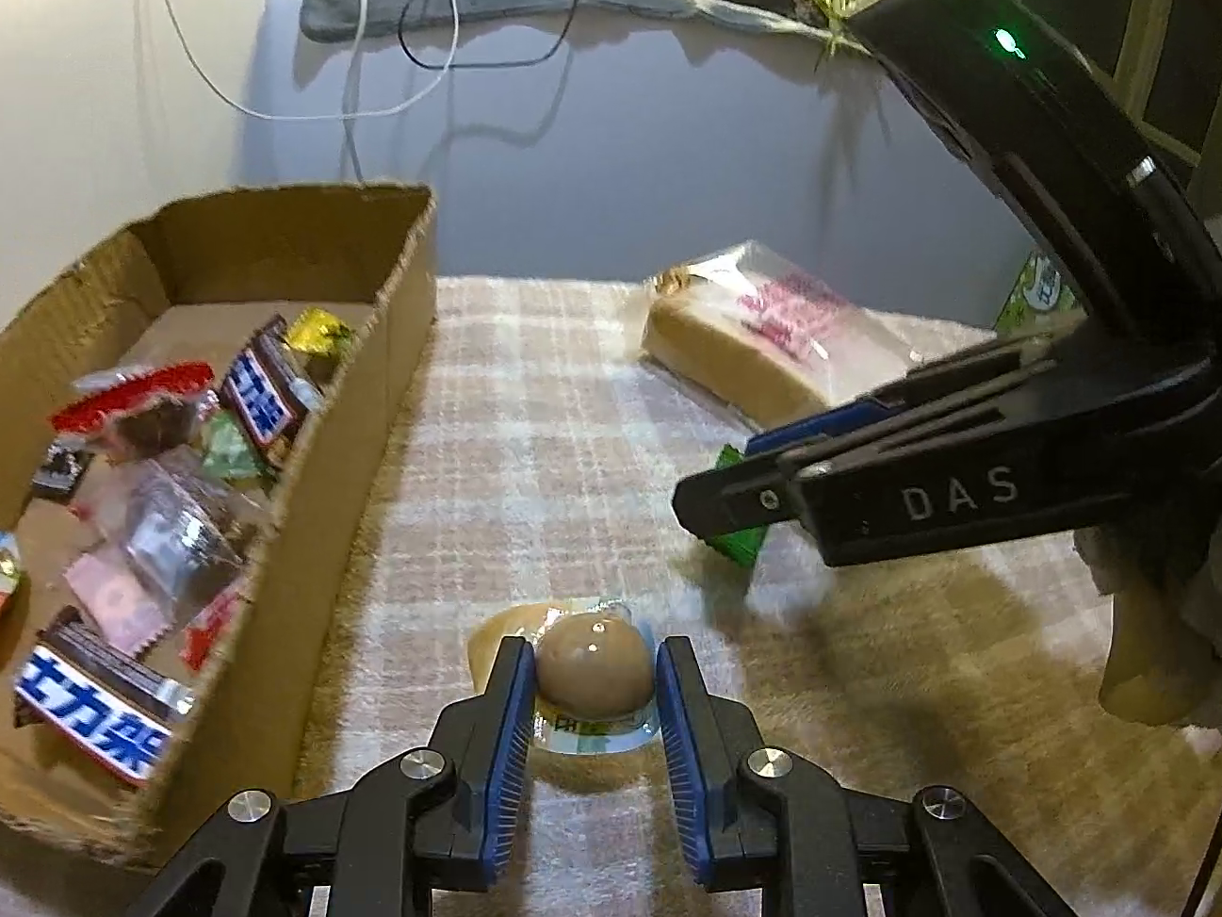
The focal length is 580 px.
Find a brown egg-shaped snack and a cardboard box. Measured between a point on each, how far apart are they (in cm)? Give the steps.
Brown egg-shaped snack: pixel (594, 659), depth ~ 12.0 cm
Cardboard box: pixel (180, 285), depth ~ 23.5 cm
Gap across the image ~ 26.8 cm
Depth gap = 23.5 - 12.0 = 11.5 cm
Straight-line distance = sqrt(gap across the image**2 + depth gap**2) = sqrt(26.8**2 + 11.5**2) = 29.2 cm
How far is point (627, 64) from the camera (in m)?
0.511
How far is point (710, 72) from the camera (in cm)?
52.3
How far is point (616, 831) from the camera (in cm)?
12.3
